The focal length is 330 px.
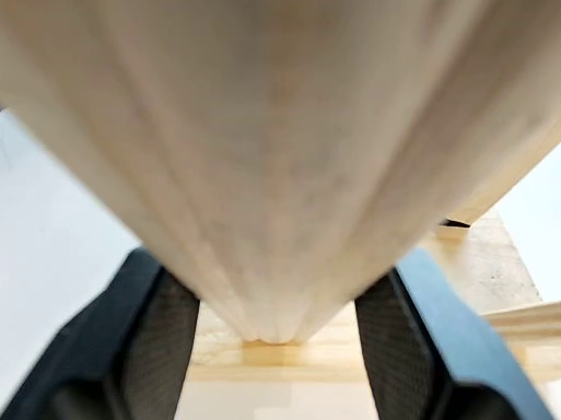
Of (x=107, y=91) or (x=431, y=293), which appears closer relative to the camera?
(x=107, y=91)

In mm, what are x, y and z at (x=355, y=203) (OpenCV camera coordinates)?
(12, -1, 55)

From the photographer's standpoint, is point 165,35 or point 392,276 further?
point 392,276

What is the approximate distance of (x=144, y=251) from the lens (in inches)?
2.88

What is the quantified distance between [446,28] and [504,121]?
0.016 metres

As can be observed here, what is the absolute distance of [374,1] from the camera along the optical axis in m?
0.036

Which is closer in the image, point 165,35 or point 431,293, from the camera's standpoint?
point 165,35

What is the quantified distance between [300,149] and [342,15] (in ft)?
0.052

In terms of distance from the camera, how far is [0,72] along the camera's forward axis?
39 mm

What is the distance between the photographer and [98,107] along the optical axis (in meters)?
0.041

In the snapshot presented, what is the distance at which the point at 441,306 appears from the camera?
0.063 m

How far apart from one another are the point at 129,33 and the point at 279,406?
0.177 metres

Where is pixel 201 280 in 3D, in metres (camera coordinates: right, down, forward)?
(-0.017, 0.016, 0.072)

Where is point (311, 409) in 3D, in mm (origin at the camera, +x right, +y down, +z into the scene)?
(16, 102, 166)

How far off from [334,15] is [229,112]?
1.5 centimetres

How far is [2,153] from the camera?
0.789 feet

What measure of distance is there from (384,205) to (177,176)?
3.4 centimetres

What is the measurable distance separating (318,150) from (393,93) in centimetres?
1.1

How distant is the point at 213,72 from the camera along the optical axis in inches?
1.46

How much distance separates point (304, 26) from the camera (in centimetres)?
3.6

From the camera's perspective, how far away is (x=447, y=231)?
24.5 cm
